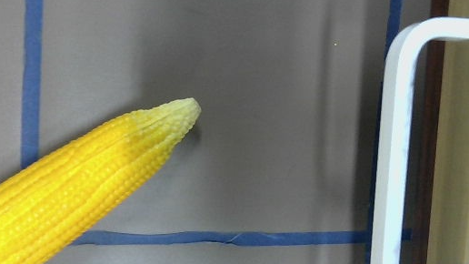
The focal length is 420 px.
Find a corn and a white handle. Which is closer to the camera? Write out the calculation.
Corn: at (44, 207), depth ≈ 23.0 cm
White handle: at (410, 41), depth ≈ 15.9 cm
Comparison: 15.9 < 23.0
Closer: white handle
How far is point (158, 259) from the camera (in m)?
0.295
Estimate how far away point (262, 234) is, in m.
0.312
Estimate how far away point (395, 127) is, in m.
0.163
